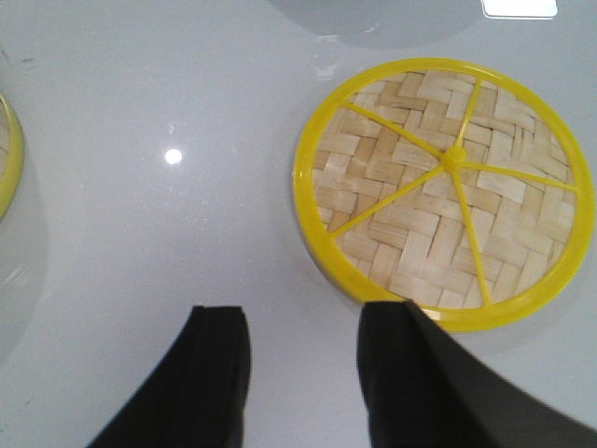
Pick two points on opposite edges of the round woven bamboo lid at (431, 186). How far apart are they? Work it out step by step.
Physical span ≈ 21.8 cm
Endpoints: (298, 145), (589, 236)
Span in the image = sqrt((589 - 298)^2 + (236 - 145)^2) = 305 px
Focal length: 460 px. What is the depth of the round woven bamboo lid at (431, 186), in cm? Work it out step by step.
Distance from the camera = focal length * physical span / span in the image = 460 * 21.8 / 305 = 32.9 cm
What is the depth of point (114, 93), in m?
0.393
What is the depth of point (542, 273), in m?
0.314
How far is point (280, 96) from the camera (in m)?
0.394
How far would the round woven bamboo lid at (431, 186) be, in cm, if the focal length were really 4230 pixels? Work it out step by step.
Distance from the camera = focal length * physical span / span in the image = 4230 * 21.8 / 305 = 302.3 cm
